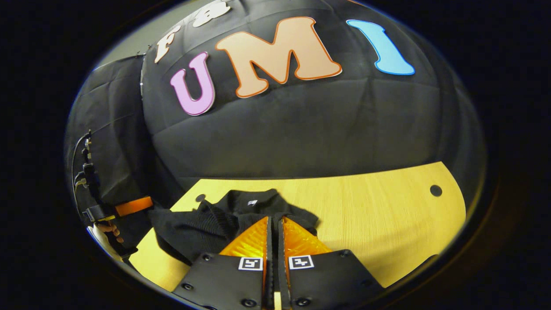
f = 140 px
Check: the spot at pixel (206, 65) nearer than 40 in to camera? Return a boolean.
True
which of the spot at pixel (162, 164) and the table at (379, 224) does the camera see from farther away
spot at pixel (162, 164)
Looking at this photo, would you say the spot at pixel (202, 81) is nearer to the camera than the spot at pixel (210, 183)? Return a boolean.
True
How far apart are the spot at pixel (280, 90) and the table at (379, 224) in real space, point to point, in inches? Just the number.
20.2
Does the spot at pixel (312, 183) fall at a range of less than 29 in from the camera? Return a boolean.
True
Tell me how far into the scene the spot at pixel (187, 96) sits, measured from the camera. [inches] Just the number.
19.3
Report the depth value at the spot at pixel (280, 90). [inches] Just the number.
16.1
